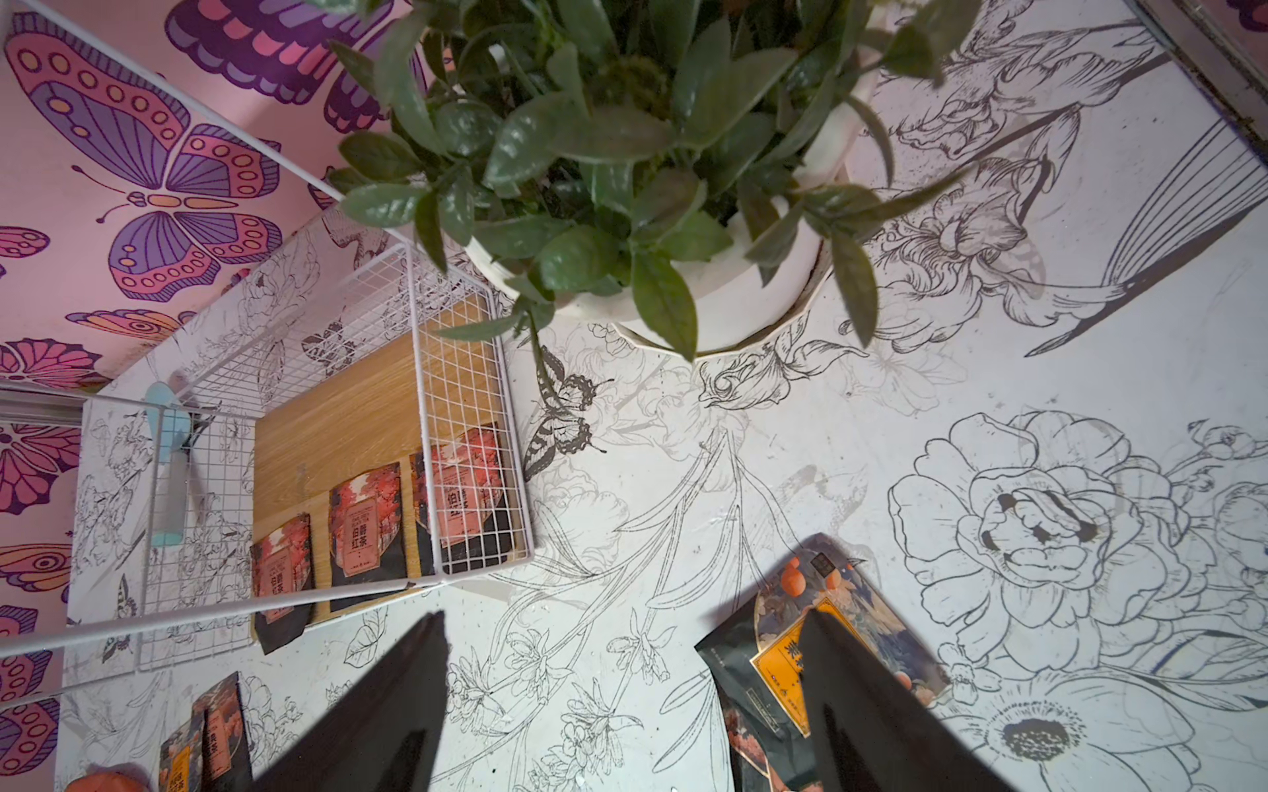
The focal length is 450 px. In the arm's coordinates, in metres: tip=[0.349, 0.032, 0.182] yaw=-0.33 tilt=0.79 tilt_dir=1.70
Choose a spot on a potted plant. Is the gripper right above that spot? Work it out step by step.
Potted plant: at (623, 141)
Spot straight below the gripper: (751, 555)
Offset right in the picture: about 0.008 m, ignoring height (the point only appears left of the landing spot because of the viewpoint)
Offset up in the picture: about 0.097 m
Picture right, in the arm's axes = (cos(yaw), sin(yaw)) = (cos(-0.33), sin(-0.33)) = (0.946, -0.324)
Picture up, in the arm's axes = (-sin(yaw), cos(yaw)) = (0.324, 0.946)
Move = offset right * picture right + offset up * picture up = 0.008 * (0.946, -0.324) + 0.097 * (0.324, 0.946) = (0.039, 0.089) m
Goal = tip + move = (0.349, 0.032) + (0.039, 0.089) = (0.388, 0.121) m
Distance to move = sqrt(0.039^2 + 0.089^2) = 0.097 m
Lined up (within 0.02 m)? 0.097 >= 0.02, so no
